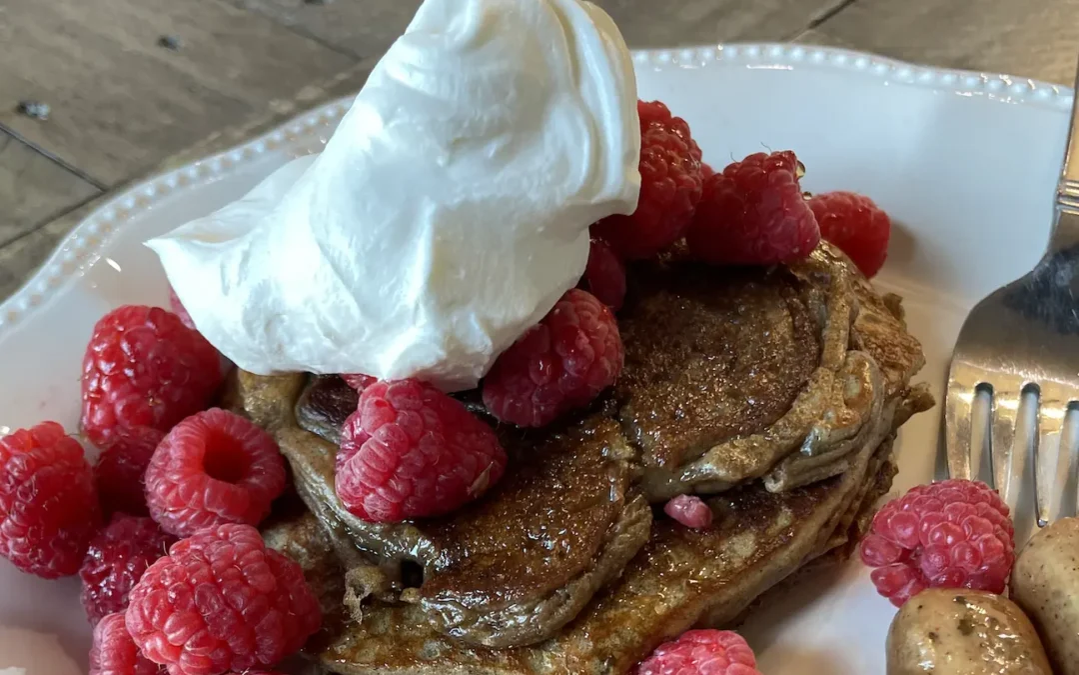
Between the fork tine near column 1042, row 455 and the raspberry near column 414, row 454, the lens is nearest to the raspberry.
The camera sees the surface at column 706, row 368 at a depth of 20.4 cm.
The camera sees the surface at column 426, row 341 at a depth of 18.2 cm.
